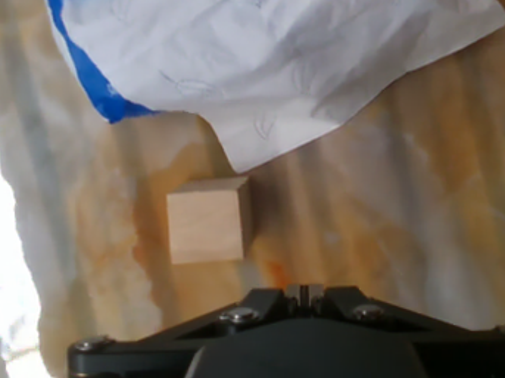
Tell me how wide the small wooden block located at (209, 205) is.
Best guess: 3.3 cm.
